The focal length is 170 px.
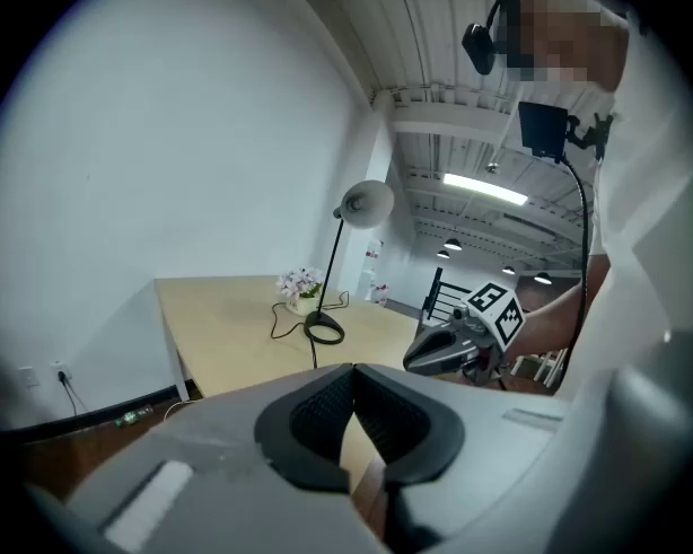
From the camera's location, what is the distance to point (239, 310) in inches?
20.79

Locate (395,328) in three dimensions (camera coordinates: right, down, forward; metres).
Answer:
(0.214, 0.227, 0.712)

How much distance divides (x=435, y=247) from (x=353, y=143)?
150.07 inches

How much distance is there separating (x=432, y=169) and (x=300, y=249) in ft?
9.344

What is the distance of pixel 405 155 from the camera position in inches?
97.44

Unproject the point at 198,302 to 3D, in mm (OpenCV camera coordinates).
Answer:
(-511, 90, 475)

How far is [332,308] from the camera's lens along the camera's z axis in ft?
2.512

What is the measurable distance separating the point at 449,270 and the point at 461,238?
36.12 inches

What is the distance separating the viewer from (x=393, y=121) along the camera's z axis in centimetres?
144.3

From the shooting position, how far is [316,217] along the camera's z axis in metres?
1.288

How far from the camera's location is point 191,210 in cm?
57.8

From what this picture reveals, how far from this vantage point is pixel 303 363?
15.16 inches

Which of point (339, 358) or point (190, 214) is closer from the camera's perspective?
point (339, 358)

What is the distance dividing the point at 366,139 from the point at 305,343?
1.671 m

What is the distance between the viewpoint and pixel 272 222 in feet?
3.219

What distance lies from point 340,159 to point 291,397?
5.247 feet

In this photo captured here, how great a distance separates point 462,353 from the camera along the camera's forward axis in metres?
0.200

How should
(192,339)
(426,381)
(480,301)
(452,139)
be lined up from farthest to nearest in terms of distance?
1. (452,139)
2. (192,339)
3. (480,301)
4. (426,381)

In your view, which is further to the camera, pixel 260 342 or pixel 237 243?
pixel 237 243

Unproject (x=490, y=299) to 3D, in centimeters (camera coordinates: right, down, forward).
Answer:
(23.3, 3.7, 22.8)

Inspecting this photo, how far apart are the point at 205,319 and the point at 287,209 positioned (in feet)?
2.774

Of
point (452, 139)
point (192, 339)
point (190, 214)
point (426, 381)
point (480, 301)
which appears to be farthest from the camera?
point (452, 139)

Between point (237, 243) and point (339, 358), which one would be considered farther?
point (237, 243)
